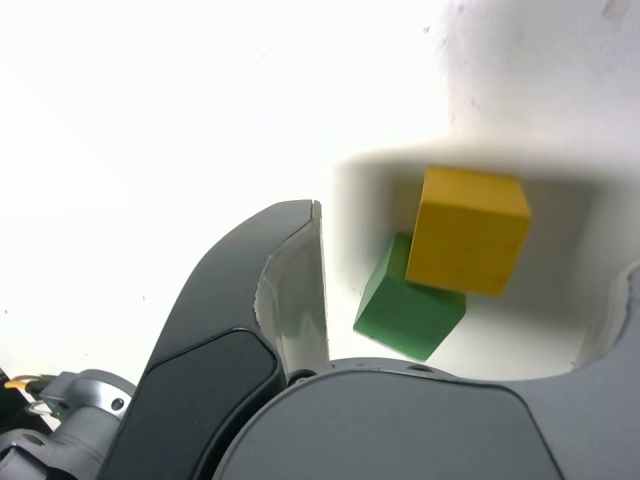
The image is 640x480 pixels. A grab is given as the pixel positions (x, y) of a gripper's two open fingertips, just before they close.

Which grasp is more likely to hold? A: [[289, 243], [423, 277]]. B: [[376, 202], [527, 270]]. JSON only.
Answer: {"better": "B", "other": "finger_hits_object"}

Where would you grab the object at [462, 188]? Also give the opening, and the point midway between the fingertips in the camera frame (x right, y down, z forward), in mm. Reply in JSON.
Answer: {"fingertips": [[367, 228], [513, 275]], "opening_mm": 74, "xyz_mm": [60, 5, 193]}

